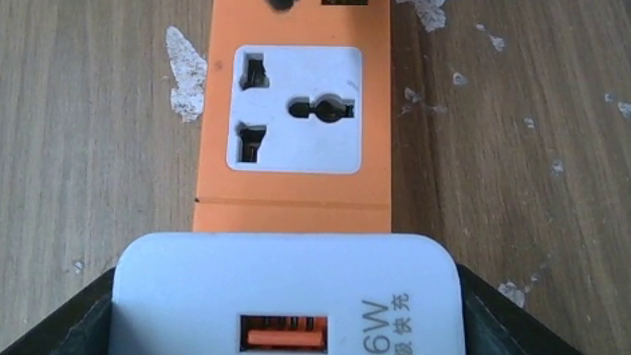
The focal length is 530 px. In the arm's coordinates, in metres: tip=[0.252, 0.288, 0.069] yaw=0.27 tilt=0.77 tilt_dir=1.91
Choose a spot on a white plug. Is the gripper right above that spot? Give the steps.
White plug: pixel (245, 334)
Going straight down, the gripper lands at: (287, 296)
Offset right in the image ≈ -0.004 m
Offset up in the image ≈ -0.005 m
Image right, in the arm's axes = (cos(yaw), sin(yaw)) = (cos(0.27), sin(0.27)) = (0.964, 0.267)
Image up, in the arm's axes = (-sin(yaw), cos(yaw)) = (-0.267, 0.964)
Move = offset right * image right + offset up * image up = -0.004 * (0.964, 0.267) + (-0.005) * (-0.267, 0.964) = (-0.003, -0.006) m
Goal = tip + move = (0.252, 0.288) + (-0.003, -0.006) = (0.249, 0.282) m
Length of the move = sqrt((-0.003)^2 + (-0.006)^2) = 0.007 m
Lined up (within 0.02 m)? 0.007 < 0.02, so yes
